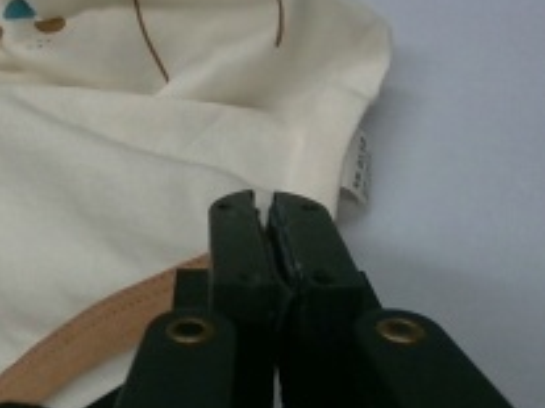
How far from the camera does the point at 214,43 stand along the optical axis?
0.172 meters

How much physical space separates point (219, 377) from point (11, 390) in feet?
0.285

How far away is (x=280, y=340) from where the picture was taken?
8.3cm

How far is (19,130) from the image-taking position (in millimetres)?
171

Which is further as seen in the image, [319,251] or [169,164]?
[169,164]

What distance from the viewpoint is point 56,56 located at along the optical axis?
0.186m

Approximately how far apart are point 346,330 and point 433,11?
149 mm

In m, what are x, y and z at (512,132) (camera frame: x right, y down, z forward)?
(0.065, -0.020, 0.164)

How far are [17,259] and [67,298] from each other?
0.023 metres

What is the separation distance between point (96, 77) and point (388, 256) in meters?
0.109

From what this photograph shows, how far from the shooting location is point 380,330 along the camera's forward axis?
7.3cm

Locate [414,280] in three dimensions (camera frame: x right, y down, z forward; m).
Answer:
(0.035, 0.019, 0.146)

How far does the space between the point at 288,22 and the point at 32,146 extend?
0.084 metres

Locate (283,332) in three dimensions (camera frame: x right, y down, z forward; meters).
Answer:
(0.001, 0.019, 0.083)

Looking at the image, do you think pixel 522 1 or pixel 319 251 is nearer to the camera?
pixel 319 251

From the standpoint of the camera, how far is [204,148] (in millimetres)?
165

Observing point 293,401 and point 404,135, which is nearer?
point 293,401

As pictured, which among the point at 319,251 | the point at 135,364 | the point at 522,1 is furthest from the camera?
the point at 522,1

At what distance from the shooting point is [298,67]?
169 millimetres

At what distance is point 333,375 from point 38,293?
10.2 cm

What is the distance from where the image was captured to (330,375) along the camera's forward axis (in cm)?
7.9

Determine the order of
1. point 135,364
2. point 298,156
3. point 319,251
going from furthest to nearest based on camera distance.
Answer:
1. point 298,156
2. point 319,251
3. point 135,364

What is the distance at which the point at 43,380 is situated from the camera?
4.92 inches
